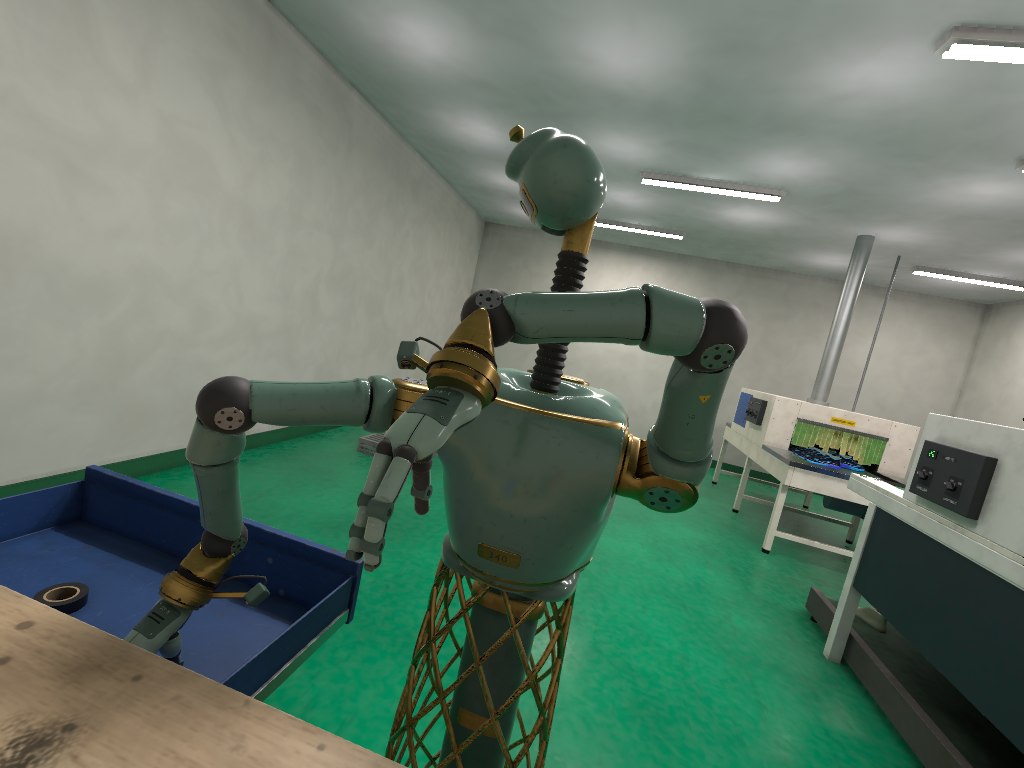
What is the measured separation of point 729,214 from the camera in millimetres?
4793

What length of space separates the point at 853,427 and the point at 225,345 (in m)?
5.179

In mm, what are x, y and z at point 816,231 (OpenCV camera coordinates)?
(3140, -1572, 4738)

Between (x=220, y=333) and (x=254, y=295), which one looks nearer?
(x=220, y=333)

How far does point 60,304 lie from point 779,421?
202.30 inches

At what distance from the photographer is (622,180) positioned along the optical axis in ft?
14.779

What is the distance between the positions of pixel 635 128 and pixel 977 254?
3747 mm

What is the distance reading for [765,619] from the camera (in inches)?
105.63

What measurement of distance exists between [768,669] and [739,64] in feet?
10.276

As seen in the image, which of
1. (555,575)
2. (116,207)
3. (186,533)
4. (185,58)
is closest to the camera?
(555,575)

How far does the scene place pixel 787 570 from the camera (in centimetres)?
350.3

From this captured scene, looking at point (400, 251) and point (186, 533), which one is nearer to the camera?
point (186, 533)

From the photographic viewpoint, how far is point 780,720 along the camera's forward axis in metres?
1.882

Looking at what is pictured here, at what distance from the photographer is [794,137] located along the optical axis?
10.180ft

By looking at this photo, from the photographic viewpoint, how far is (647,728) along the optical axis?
169.2cm

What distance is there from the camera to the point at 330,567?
32.27 inches

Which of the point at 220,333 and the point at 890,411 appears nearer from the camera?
the point at 220,333

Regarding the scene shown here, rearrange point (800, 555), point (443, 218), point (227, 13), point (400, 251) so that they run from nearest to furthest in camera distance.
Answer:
point (227, 13)
point (800, 555)
point (400, 251)
point (443, 218)

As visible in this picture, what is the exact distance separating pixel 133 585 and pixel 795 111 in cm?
372.6

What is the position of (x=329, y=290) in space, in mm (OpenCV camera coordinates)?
(-1622, -831, 4084)

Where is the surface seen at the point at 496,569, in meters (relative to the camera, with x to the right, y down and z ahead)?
(-0.021, 0.251, 0.621)

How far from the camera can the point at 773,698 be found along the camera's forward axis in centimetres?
200.8

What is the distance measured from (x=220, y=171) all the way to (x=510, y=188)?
11.095ft
